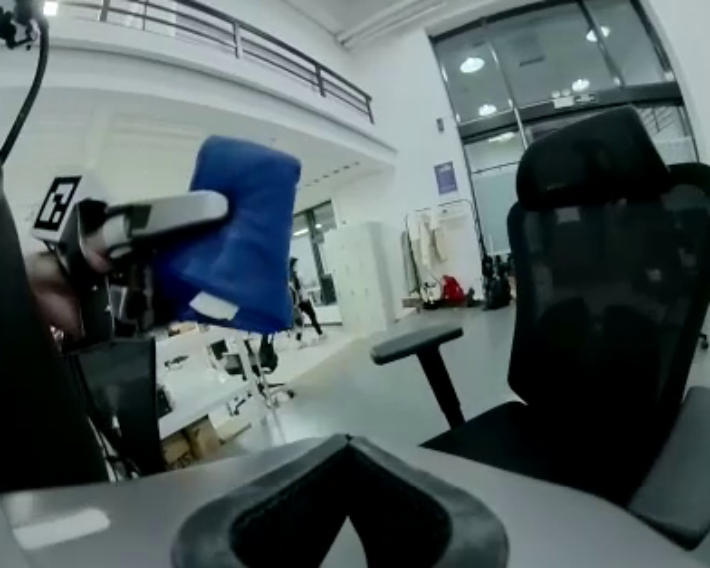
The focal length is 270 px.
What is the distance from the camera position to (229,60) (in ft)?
5.485

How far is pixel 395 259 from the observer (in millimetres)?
4397

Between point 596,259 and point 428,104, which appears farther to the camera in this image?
point 428,104

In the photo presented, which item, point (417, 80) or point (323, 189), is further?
point (323, 189)

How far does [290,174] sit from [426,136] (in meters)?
4.330

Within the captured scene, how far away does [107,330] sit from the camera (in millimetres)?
168

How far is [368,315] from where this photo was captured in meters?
4.399

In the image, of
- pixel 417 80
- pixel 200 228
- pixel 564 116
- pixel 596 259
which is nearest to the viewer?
pixel 200 228

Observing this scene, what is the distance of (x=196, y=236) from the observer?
188 mm

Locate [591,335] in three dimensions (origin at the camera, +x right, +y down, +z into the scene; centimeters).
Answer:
(48.4, 9.9, 45.3)

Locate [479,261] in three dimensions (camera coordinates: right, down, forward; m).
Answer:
(1.725, -0.329, 3.631)

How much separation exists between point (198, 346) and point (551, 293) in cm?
175.4

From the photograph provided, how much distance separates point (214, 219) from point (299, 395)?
7.287 ft

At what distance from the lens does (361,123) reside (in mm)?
3265

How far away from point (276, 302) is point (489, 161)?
14.467ft

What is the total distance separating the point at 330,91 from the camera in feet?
10.867

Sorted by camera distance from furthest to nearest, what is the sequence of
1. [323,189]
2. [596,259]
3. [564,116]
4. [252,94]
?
1. [323,189]
2. [564,116]
3. [252,94]
4. [596,259]

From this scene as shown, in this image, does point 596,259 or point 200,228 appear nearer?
point 200,228

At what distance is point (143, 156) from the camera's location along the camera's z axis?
2.273m

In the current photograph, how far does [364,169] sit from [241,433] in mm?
4062

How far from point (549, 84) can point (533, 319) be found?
439.4 cm

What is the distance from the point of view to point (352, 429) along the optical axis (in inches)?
59.77

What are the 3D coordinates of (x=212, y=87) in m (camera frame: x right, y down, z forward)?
(-1.045, -1.480, 1.676)
